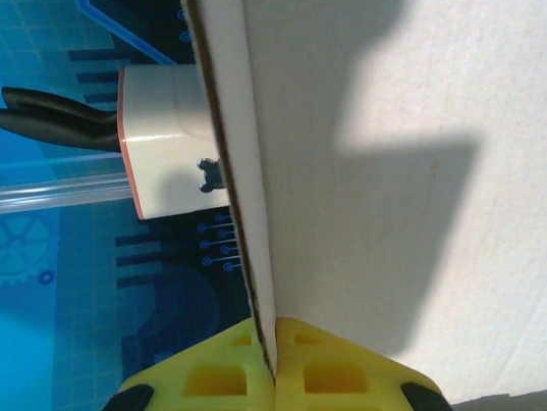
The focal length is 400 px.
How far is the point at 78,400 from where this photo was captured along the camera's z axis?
0.641 meters

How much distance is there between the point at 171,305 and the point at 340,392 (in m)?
0.705

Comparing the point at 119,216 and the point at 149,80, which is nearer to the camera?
the point at 149,80

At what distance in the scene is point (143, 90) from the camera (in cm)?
37.0

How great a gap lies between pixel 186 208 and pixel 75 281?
1.431 ft

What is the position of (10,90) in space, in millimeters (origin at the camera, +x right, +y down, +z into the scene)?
(-255, -112, 378)

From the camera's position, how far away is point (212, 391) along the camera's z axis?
0.236ft

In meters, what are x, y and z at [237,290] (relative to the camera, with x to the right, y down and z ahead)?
(-0.068, 0.160, 0.762)

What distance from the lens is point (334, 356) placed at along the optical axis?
0.074 metres

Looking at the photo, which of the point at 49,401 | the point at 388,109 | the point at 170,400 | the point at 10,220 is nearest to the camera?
the point at 170,400

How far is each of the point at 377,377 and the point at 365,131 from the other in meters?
0.048

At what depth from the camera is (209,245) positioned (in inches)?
31.47

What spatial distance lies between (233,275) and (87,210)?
0.328m

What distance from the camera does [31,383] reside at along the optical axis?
2.112 feet

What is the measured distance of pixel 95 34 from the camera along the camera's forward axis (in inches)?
21.58

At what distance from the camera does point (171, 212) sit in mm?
420

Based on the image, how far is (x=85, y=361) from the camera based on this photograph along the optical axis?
0.669 meters

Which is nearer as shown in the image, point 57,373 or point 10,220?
point 57,373

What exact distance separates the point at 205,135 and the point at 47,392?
0.551m

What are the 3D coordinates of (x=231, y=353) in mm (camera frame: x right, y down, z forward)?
(-8, 28, 75)

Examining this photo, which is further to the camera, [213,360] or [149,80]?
[149,80]

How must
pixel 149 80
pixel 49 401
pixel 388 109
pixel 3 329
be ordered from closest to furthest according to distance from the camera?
pixel 388 109 < pixel 149 80 < pixel 49 401 < pixel 3 329
